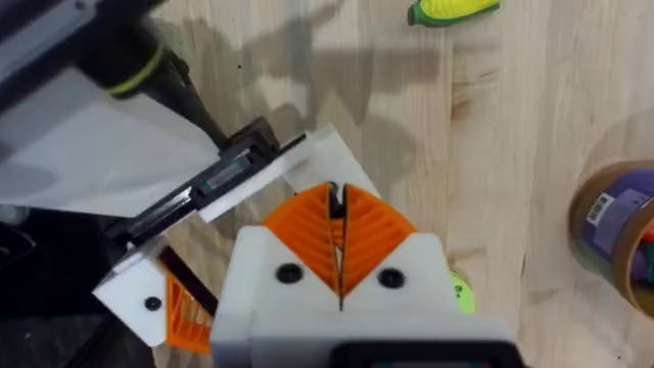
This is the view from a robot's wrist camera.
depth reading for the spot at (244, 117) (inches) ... 14.9
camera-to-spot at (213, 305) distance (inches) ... 9.8
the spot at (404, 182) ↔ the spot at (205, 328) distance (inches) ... 9.5
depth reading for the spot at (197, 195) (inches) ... 7.6
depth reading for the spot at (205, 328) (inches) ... 9.8
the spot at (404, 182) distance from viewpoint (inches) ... 15.8
